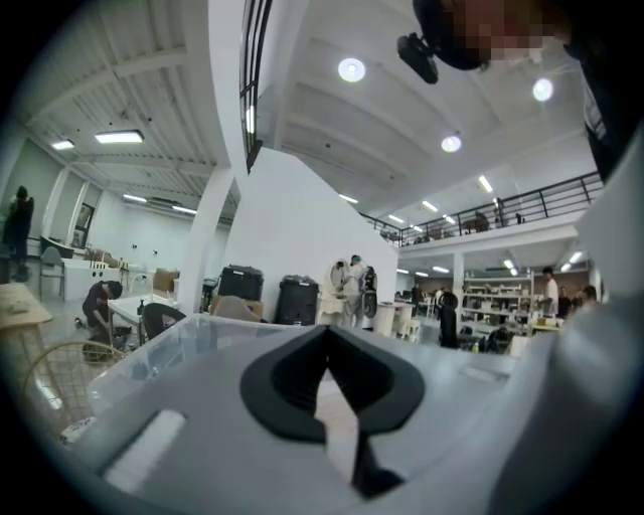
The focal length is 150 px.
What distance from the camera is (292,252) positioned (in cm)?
285.4

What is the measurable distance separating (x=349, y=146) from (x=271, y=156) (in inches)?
146.66

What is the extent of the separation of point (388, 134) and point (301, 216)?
4625mm

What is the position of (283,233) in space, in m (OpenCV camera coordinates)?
(-0.756, -0.346, 2.826)

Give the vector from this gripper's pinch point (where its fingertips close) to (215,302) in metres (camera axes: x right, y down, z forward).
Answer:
(-1.266, 0.540, 1.410)

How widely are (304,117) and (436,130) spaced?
4.51 m

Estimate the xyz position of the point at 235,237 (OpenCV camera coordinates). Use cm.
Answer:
(-156.4, -25.3, 250.7)

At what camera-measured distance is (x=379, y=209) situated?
8238mm

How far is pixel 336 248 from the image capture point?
3228 mm

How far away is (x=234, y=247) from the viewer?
2478 mm

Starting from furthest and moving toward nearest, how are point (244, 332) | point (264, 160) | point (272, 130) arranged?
1. point (272, 130)
2. point (264, 160)
3. point (244, 332)

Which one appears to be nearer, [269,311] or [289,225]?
[269,311]

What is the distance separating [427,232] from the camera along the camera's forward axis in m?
5.05

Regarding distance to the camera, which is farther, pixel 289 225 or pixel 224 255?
pixel 289 225

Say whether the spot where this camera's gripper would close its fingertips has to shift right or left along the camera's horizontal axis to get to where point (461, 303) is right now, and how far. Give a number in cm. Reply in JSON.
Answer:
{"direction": "right", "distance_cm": 380.7}

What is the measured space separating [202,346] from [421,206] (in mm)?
9245

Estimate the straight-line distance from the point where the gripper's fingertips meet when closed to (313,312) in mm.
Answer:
2174

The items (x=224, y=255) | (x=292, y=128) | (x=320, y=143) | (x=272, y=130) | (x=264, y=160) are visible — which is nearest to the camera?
(x=224, y=255)

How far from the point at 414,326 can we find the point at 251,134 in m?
5.18

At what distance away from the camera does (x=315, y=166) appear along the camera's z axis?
648.0cm

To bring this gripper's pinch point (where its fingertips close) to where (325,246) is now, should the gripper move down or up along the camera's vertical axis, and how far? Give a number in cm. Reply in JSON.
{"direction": "up", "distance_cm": 15.8}

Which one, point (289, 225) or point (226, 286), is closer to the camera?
point (226, 286)

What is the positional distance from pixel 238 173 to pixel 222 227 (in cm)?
320.1

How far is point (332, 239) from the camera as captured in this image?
3212mm

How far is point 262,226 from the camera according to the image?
8.838 feet

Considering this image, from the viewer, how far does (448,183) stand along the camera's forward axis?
4508 millimetres

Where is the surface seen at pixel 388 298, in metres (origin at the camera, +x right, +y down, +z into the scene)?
(1.689, 1.189, 3.616)
